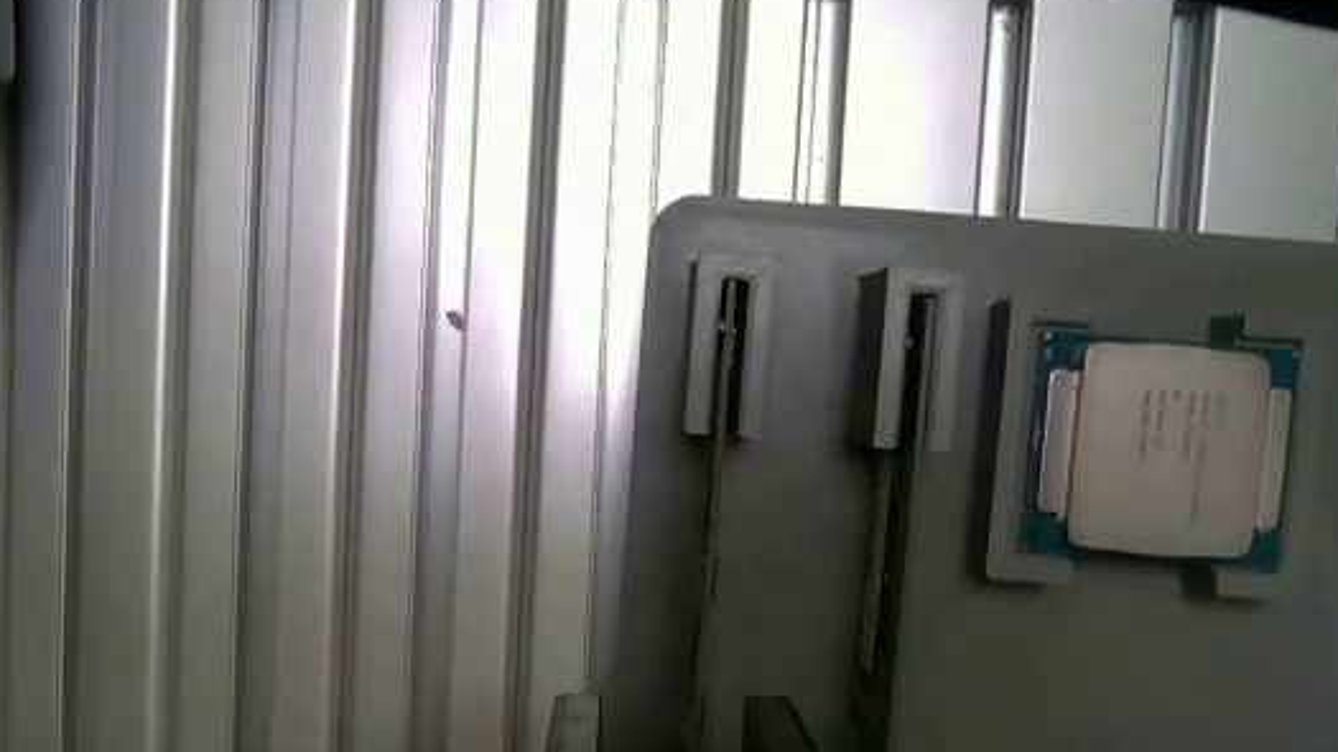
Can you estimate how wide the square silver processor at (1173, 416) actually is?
Best guess: 1.5 inches.
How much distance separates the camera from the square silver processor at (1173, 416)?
7.8 inches, roughly.
